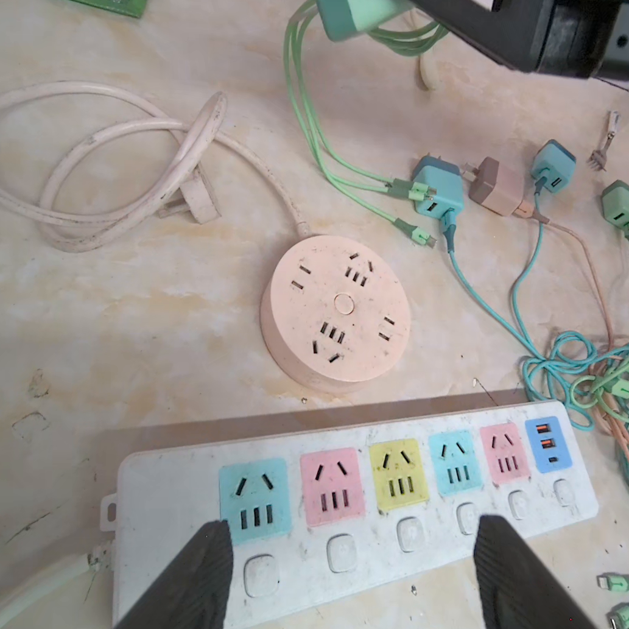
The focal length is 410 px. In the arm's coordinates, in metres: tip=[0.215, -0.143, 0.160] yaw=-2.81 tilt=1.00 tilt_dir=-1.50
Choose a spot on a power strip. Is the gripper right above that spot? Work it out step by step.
Power strip: at (165, 488)
Where the gripper would land: (252, 544)
Offset right in the picture ~ -0.042 m
Offset up in the picture ~ 0.022 m
Picture right, in the arm's axes = (cos(yaw), sin(yaw)) = (cos(-2.81), sin(-2.81)) = (-0.946, -0.326)
Picture up, in the arm's axes = (-sin(yaw), cos(yaw)) = (0.326, -0.946)
Move = offset right * picture right + offset up * picture up = -0.042 * (-0.946, -0.326) + 0.022 * (0.326, -0.946) = (0.047, -0.007) m
New position = tip + move = (0.215, -0.143) + (0.047, -0.007) = (0.262, -0.150) m
Length of the move = sqrt(0.047**2 + (-0.007)**2) = 0.048 m
Lined up (within 0.02 m)? 0.048 >= 0.02, so no
